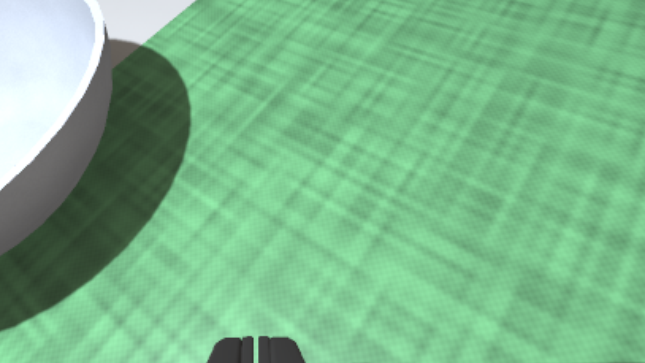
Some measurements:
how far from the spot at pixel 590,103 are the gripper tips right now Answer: 13.1 cm
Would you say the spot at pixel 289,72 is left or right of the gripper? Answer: right
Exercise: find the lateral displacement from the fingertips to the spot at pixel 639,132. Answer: 11.4 cm right
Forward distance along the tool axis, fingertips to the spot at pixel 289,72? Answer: 10.9 cm
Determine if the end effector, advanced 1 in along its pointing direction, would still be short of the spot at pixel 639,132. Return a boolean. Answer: true
